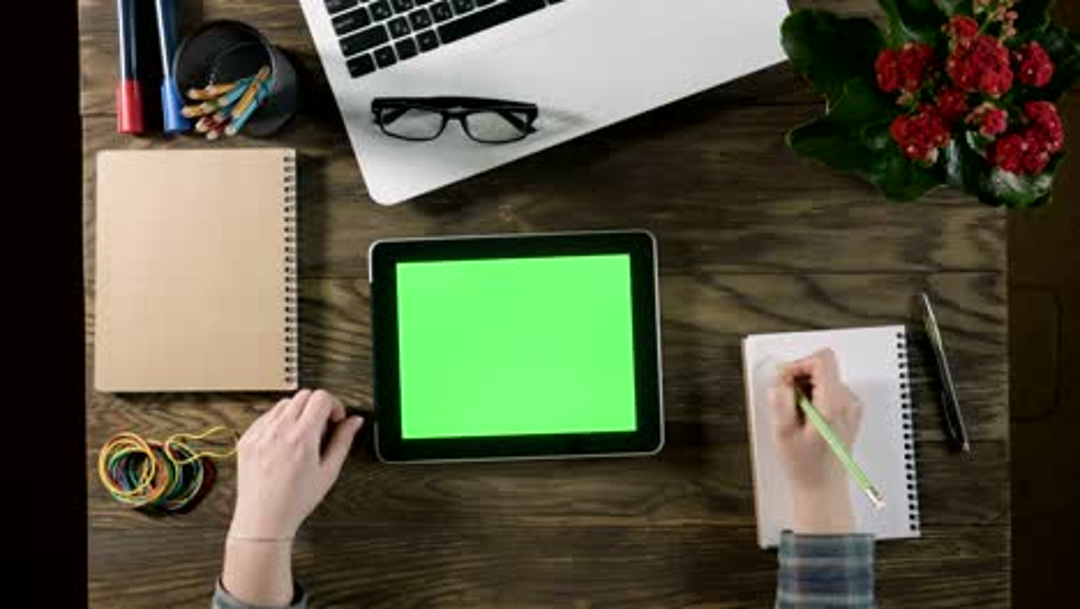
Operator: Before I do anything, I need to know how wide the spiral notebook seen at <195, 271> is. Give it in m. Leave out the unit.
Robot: 0.17
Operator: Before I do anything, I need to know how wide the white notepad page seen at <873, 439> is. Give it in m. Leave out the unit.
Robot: 0.14
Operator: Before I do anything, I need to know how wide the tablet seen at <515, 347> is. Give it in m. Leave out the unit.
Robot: 0.24
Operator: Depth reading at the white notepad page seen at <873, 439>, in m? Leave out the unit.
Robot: 1.44
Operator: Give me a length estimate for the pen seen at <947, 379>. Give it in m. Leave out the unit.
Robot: 0.14
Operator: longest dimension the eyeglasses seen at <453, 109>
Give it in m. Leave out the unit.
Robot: 0.14
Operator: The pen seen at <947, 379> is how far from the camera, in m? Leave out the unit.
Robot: 1.44
